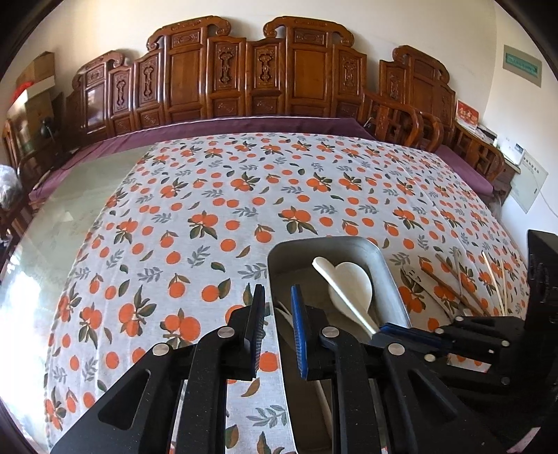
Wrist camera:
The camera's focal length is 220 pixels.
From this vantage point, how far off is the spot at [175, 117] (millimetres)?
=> Close to 1008 millimetres.
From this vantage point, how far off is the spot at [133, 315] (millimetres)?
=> Close to 198 millimetres.
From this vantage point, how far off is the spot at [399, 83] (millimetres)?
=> Close to 942 millimetres.
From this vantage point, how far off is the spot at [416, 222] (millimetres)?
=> Close to 334 millimetres.
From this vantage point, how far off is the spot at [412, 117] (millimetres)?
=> Close to 627 millimetres.
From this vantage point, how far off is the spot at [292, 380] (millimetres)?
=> Close to 170 millimetres.
